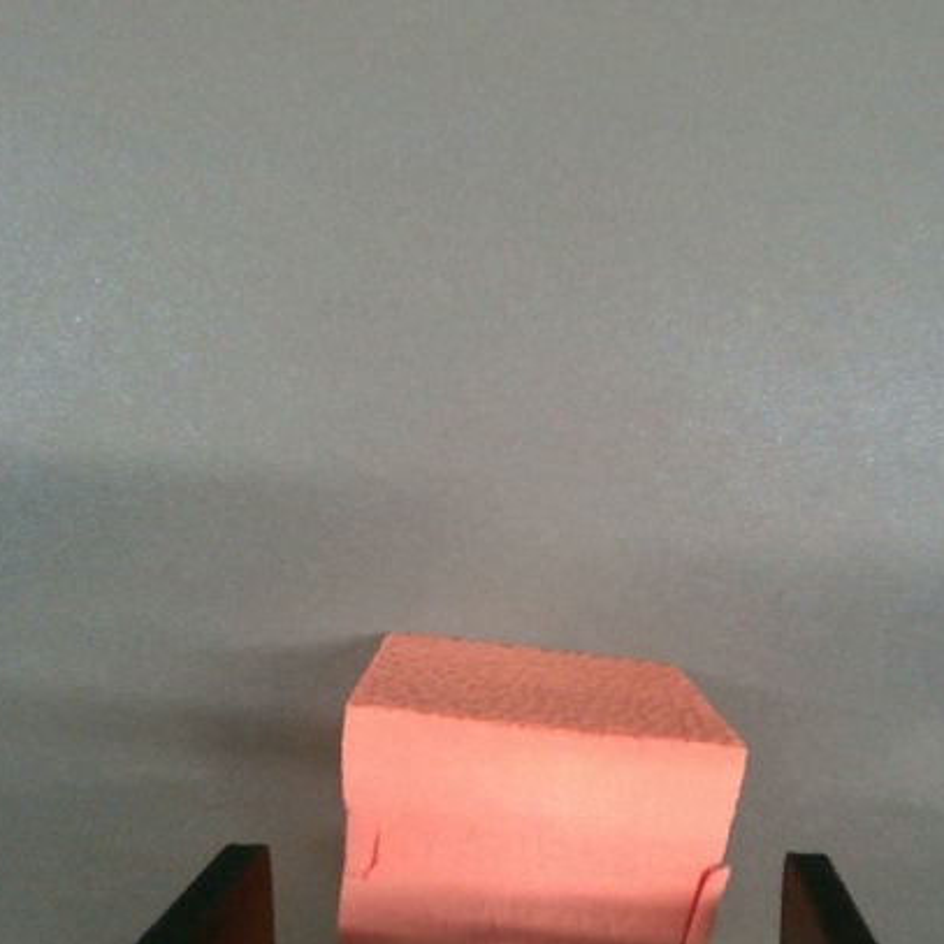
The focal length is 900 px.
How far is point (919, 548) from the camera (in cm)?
18.6
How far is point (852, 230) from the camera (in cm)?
17.9
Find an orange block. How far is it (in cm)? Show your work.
Pixel: (543, 799)
Edge pixels: (346, 872), (718, 904)
Apparent size = √((718 − 346)² + (904 − 872)²) = 373 px
Actual size ≈ 5.6 cm
Distance = focal length × actual size ÷ apparent size = 900 × 5.6 ÷ 373 = 13.5 cm
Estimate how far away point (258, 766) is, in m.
0.179
